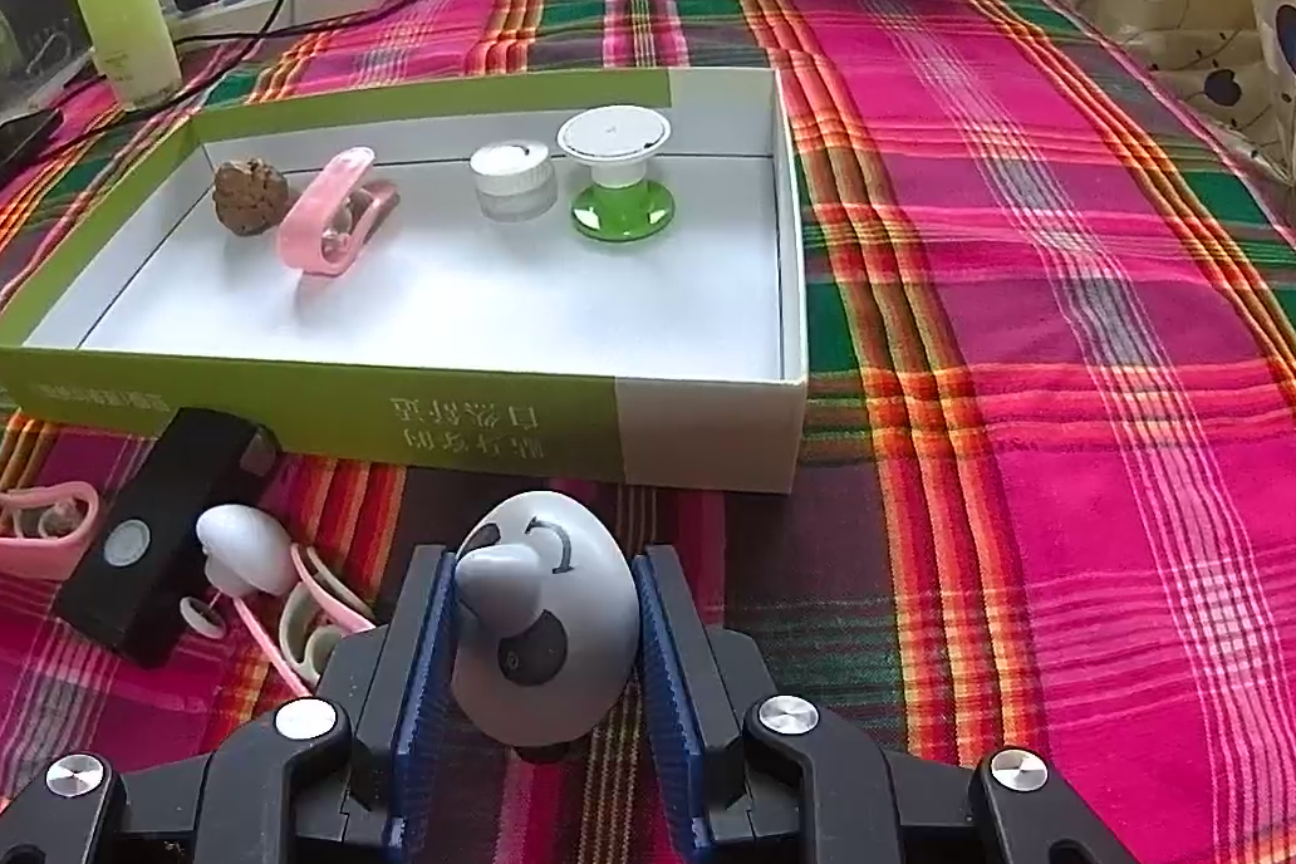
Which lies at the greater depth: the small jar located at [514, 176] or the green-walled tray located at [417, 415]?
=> small jar
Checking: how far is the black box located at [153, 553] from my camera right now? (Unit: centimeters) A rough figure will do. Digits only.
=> 16
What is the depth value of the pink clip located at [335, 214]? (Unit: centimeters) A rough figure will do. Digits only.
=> 24
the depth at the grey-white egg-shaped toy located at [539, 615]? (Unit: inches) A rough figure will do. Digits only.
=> 4
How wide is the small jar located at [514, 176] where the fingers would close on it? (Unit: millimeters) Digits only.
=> 27
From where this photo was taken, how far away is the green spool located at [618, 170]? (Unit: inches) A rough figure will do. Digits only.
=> 9
